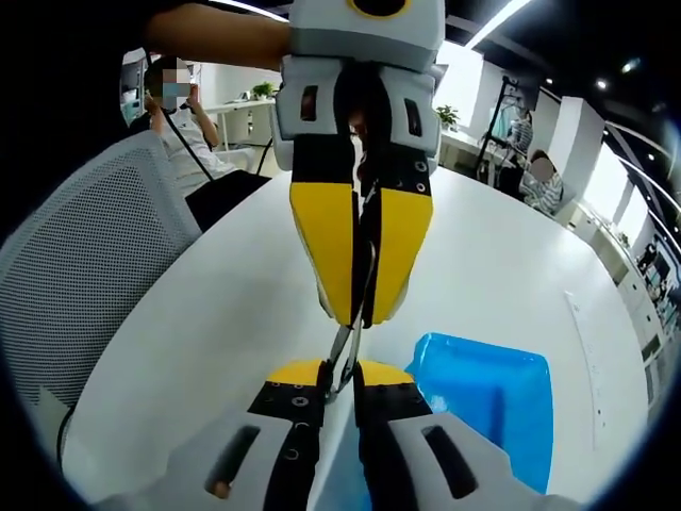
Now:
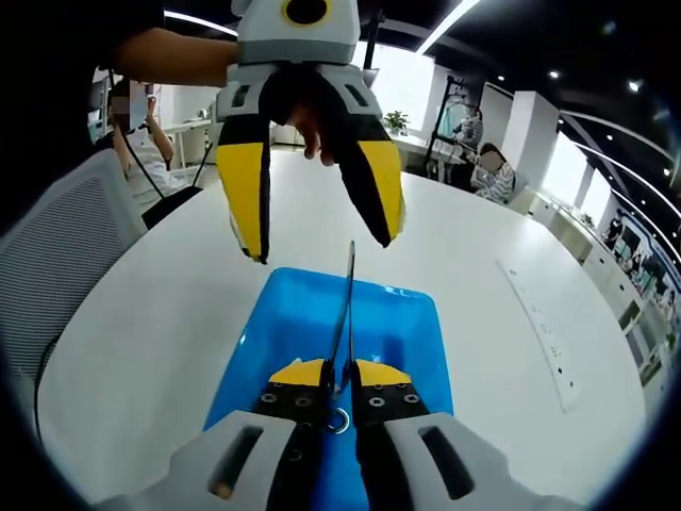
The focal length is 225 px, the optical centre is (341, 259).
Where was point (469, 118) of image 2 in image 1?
[519, 120]
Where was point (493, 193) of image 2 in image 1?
[542, 204]
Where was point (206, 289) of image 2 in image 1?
[300, 330]
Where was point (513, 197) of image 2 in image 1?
[559, 208]
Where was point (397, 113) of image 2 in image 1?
[447, 107]
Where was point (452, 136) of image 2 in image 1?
[506, 139]
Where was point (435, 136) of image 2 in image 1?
[489, 137]
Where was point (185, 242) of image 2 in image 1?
[257, 255]
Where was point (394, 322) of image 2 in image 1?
[507, 377]
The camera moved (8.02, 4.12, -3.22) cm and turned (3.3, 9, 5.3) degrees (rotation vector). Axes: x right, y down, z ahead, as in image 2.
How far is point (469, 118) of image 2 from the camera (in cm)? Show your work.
Match in image 1: (519, 120)
Lens distortion: too large to triangulate
Depth ~ 142.2 cm
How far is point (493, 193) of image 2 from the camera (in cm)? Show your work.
Match in image 1: (542, 204)
Lens distortion: too large to triangulate
Depth ~ 164.6 cm
